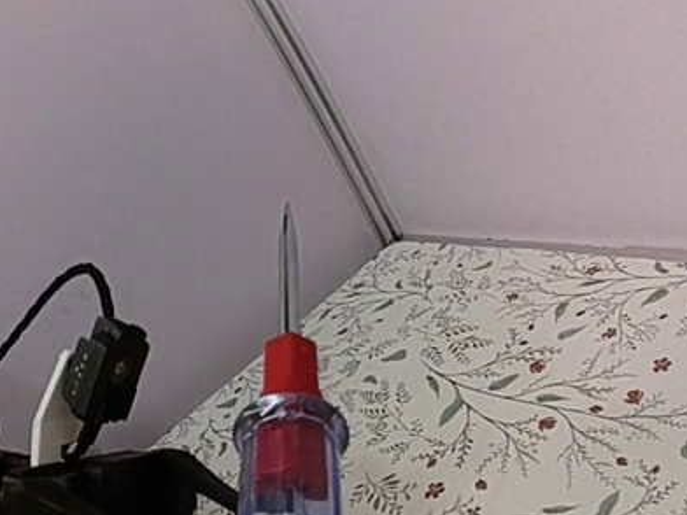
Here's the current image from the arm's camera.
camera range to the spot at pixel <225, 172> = 81.3 cm
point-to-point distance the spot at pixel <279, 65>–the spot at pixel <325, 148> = 14.4 cm
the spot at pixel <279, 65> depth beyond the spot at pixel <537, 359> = 32.4 cm
